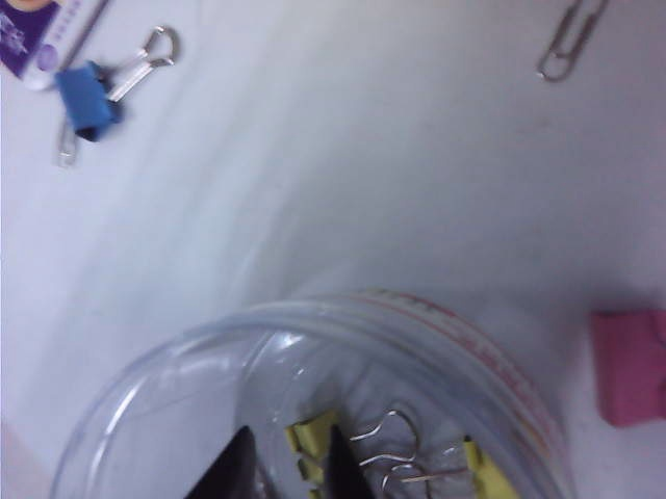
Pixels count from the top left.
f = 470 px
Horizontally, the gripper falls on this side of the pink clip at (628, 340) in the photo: left
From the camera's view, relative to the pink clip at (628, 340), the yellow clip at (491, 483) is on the left.
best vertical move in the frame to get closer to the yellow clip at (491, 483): down
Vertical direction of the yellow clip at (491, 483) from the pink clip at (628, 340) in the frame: down
